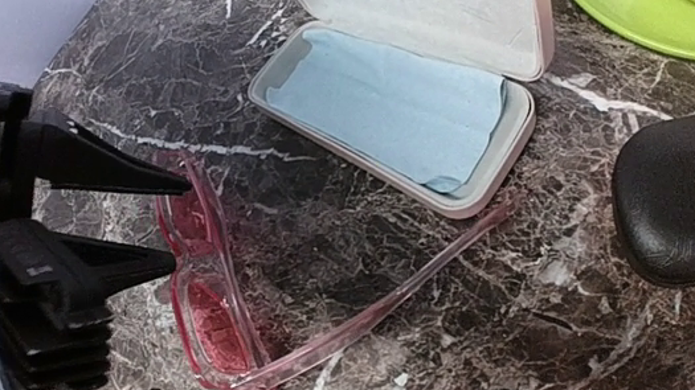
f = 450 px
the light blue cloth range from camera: 22.0 cm
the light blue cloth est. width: 5.7 cm
